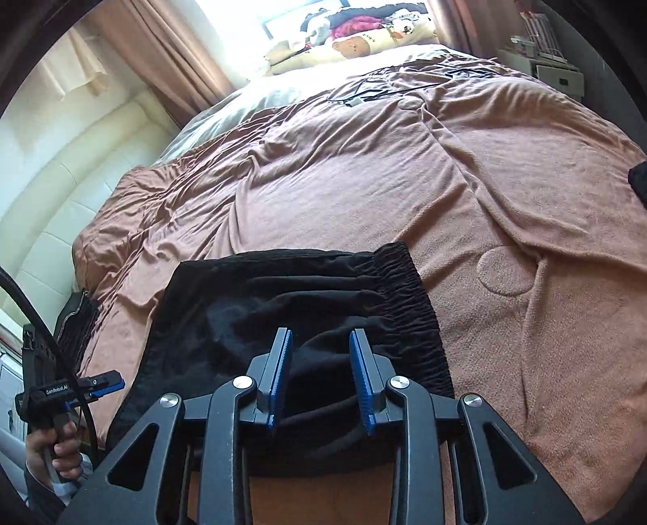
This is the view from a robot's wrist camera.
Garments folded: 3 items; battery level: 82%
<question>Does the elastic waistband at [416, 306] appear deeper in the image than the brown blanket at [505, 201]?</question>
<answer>No</answer>
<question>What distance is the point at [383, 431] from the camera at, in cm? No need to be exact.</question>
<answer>6</answer>
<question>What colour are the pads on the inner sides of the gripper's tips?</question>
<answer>Blue</answer>
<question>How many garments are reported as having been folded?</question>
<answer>The number of garments reported as folded is 3 items.</answer>
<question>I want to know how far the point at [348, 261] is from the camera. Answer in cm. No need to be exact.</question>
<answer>19</answer>
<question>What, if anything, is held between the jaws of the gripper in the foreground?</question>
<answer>The gripper's jaws are open and are not holding anything between them.</answer>
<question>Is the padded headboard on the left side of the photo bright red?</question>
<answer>No, the padded headboard is a pale cream colour.</answer>
